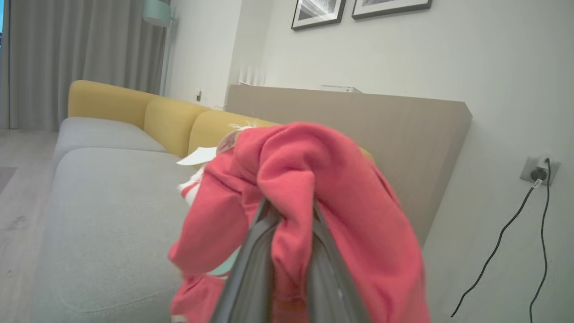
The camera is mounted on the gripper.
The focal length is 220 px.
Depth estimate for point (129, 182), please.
About 743 mm from the camera.
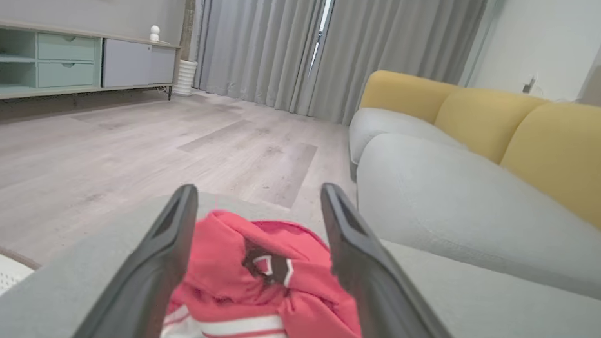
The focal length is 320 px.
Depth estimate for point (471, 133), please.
About 1941 mm from the camera.
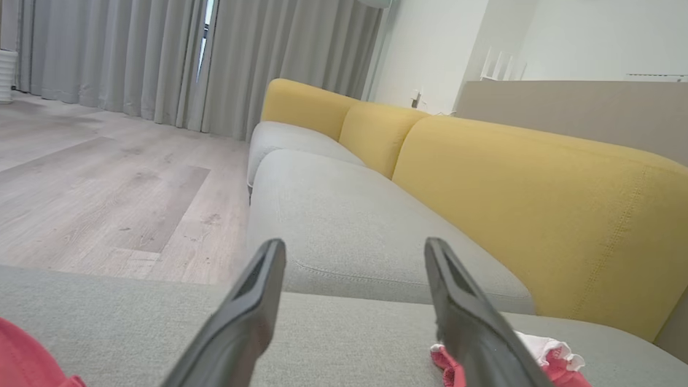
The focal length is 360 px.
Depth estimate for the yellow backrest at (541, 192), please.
About 831 mm from the camera.
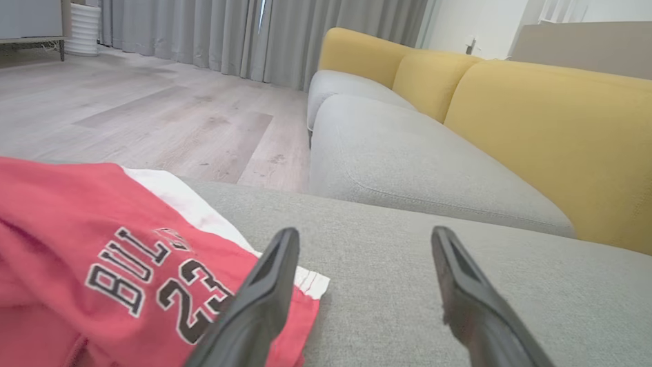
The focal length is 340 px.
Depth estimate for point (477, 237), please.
About 407 mm from the camera.
